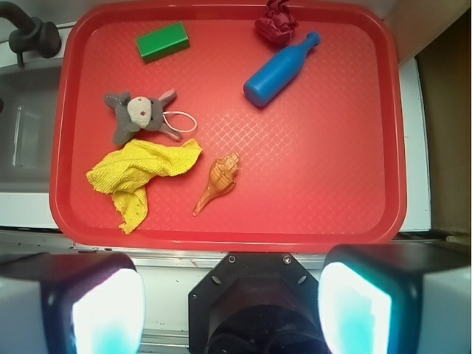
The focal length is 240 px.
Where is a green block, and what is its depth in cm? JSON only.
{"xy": [162, 41], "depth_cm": 29.1}
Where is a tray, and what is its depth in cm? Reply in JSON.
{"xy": [332, 147], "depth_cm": 28.5}
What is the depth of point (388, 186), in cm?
27.7
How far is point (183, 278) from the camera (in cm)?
28.1
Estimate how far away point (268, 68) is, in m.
0.270
